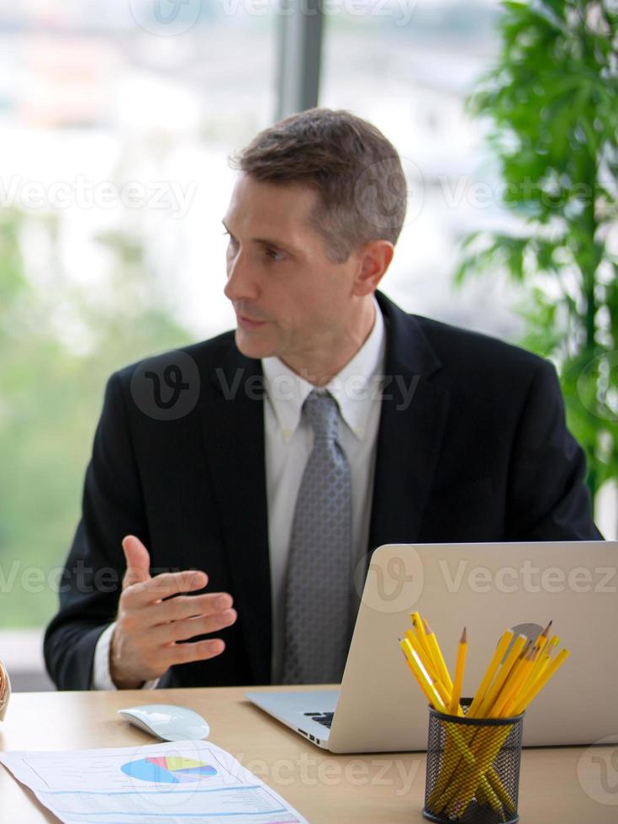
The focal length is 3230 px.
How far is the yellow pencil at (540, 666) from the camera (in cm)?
302.3
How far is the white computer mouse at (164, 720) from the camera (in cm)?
320.8
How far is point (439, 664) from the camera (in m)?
3.029
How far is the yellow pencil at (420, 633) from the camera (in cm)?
305.2
